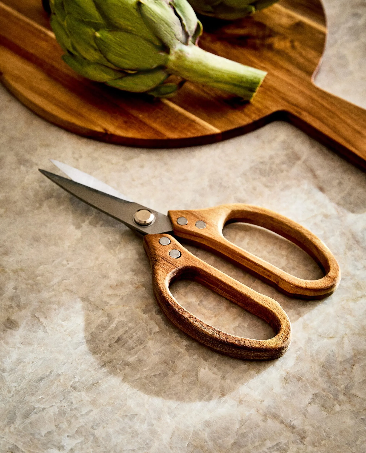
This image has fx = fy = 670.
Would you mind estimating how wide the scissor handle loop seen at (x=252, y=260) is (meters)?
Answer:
0.041 meters
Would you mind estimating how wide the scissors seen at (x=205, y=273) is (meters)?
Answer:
0.084 meters
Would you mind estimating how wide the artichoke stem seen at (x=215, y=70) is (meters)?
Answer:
0.022 meters
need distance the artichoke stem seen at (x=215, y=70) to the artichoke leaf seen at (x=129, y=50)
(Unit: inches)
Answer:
2.7 inches
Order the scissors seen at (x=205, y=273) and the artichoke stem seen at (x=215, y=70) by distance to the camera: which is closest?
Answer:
I'd say the scissors.
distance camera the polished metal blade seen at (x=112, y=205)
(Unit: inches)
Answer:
It's about 17.0 inches away.
